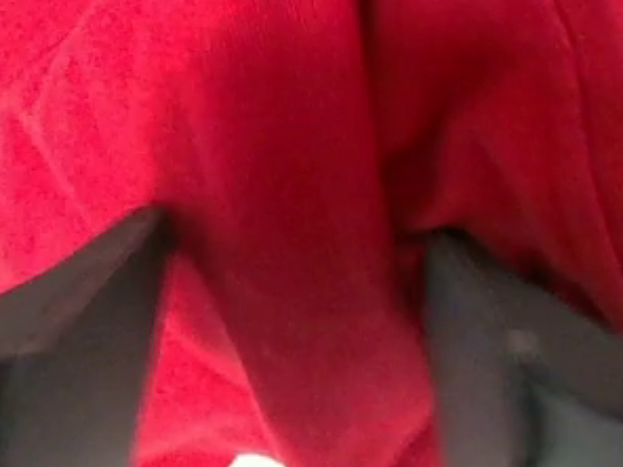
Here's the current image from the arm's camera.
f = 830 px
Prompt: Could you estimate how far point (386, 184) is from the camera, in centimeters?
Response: 12.8 cm.

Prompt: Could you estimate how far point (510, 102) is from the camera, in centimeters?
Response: 11.3 cm.

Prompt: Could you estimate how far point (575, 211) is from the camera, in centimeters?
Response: 11.2 cm.

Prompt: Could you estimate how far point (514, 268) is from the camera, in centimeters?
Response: 12.3 cm.

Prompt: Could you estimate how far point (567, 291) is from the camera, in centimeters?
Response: 11.9 cm.

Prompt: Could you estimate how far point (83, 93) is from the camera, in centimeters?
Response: 14.0 cm.

